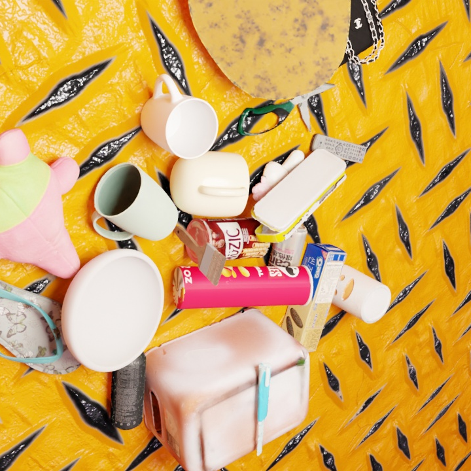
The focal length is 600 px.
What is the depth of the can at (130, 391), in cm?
95.6
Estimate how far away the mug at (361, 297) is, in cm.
116.6
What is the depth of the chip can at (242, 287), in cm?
97.6
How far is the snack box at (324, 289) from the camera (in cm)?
113.5
